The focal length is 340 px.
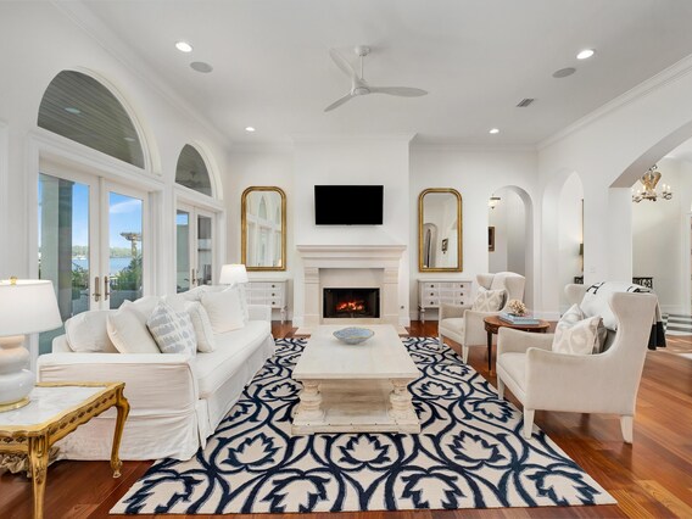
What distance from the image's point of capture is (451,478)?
71.1 inches

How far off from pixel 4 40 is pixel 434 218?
5.45 metres

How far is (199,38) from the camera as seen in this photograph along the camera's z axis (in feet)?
10.0

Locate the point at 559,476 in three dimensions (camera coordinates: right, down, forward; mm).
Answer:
(1132, 1150, 1803)

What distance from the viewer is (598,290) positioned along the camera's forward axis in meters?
2.49

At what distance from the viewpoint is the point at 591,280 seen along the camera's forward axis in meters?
4.67

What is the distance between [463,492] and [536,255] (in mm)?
5336

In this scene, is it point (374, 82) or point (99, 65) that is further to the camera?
point (374, 82)

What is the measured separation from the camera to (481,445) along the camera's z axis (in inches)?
83.1

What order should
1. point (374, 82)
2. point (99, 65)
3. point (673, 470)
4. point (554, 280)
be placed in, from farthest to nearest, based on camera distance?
point (554, 280) → point (374, 82) → point (99, 65) → point (673, 470)

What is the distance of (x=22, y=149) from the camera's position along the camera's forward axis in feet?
7.50

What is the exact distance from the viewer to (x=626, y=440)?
6.97ft

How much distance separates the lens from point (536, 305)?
6088 mm

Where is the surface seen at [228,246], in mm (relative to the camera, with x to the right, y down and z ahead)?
(-2077, -227, 6090)

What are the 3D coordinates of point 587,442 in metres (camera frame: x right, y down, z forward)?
(1.53, 1.16, 2.15)

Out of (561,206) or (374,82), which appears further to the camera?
(561,206)

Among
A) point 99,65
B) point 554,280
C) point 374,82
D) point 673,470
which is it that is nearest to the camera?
point 673,470

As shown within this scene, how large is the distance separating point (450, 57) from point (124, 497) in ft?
13.5

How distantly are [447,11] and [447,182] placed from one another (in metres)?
3.61

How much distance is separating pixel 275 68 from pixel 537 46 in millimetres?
2523

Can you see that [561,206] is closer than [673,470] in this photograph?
No

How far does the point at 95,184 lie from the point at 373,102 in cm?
315

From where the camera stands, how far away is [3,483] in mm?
1777
